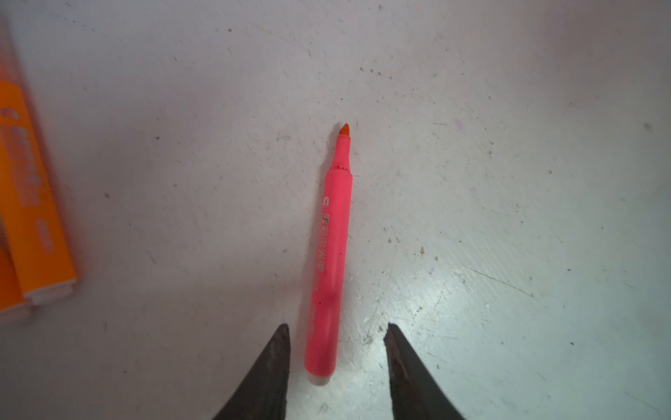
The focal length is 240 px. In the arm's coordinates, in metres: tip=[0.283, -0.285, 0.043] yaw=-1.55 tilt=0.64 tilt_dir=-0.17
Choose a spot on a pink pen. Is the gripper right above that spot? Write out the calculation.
Pink pen: at (332, 248)
Spot straight below the gripper: (330, 325)
Gap right in the picture ≈ 0.000 m
Gap up in the picture ≈ 0.035 m
Picture right, in the arm's axes = (cos(yaw), sin(yaw)) = (cos(-1.55), sin(-1.55)) = (0.021, -1.000)
Picture up, in the arm's axes = (-sin(yaw), cos(yaw)) = (1.000, 0.021)
Move = gap right · picture right + gap up · picture up = 0.000 · (0.021, -1.000) + 0.035 · (1.000, 0.021) = (0.035, 0.001) m
Target = tip + move = (0.283, -0.285) + (0.035, 0.001) = (0.318, -0.284) m
Distance to move = √(0.035² + 0.001²) = 0.035 m
Lined up (within 0.02 m)? 0.035 ≥ 0.02, so no
